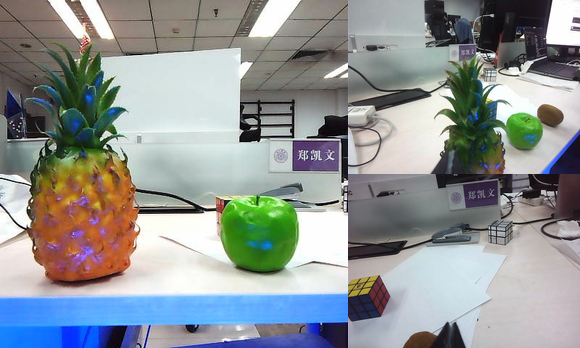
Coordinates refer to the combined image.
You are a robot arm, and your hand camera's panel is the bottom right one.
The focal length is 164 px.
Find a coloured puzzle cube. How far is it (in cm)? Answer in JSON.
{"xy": [366, 297], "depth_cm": 28.7}
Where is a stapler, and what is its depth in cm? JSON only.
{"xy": [455, 234], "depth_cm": 55.5}
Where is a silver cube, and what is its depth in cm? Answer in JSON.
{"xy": [500, 231], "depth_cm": 48.8}
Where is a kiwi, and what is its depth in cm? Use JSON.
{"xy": [419, 341], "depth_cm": 20.5}
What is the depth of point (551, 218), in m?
0.64
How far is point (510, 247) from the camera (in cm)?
48.3
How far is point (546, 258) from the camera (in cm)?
41.0
